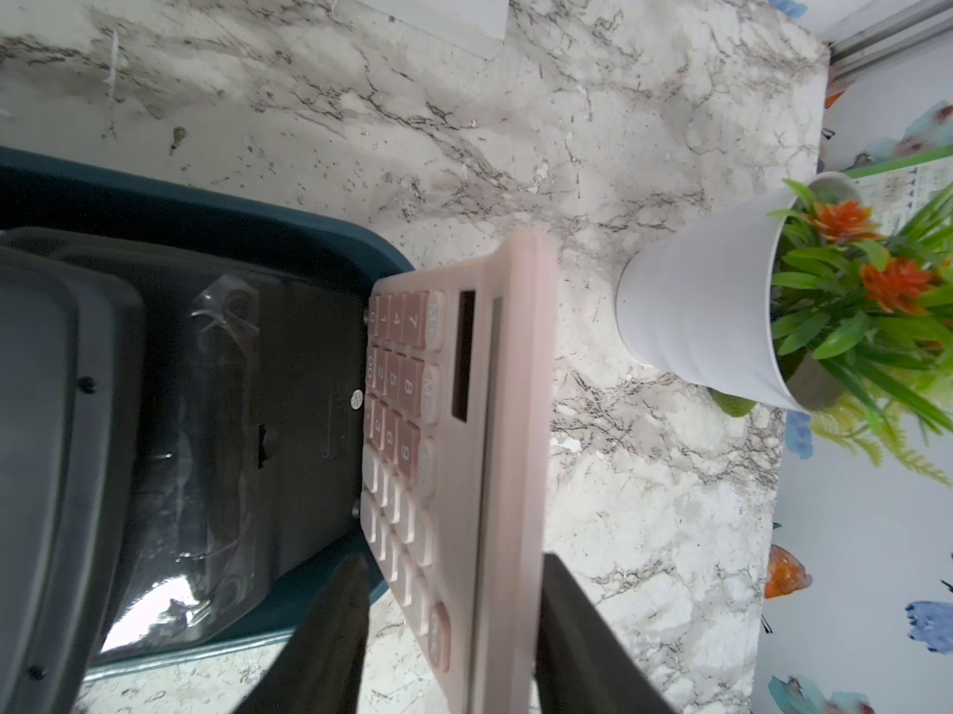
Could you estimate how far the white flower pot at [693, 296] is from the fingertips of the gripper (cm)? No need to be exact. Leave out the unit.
23
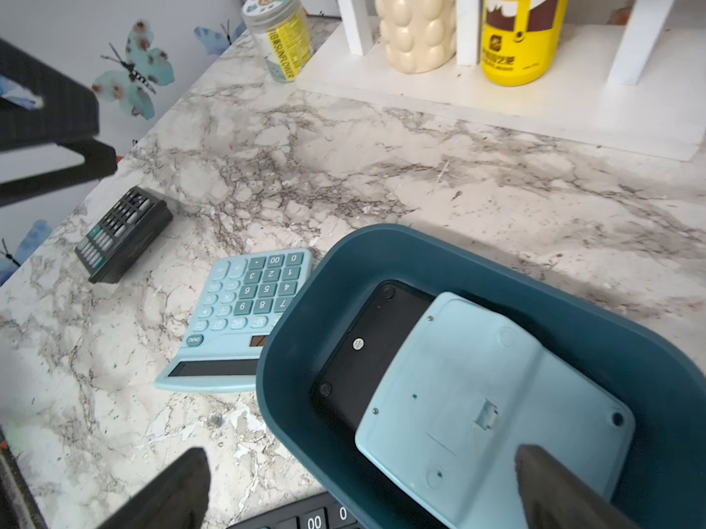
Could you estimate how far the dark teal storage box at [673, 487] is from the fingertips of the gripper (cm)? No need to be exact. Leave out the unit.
18
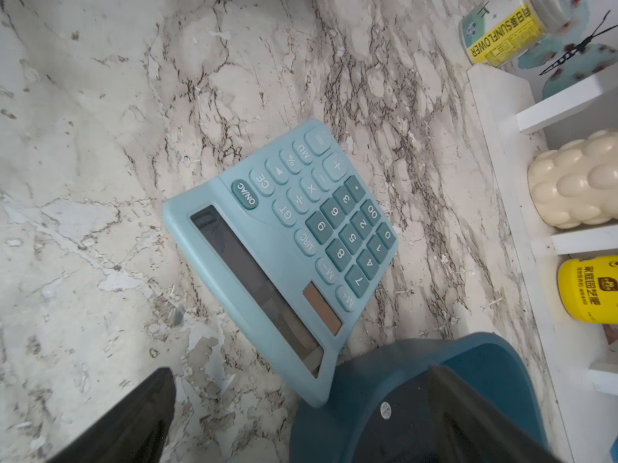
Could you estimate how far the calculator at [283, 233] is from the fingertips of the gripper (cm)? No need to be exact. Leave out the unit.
8
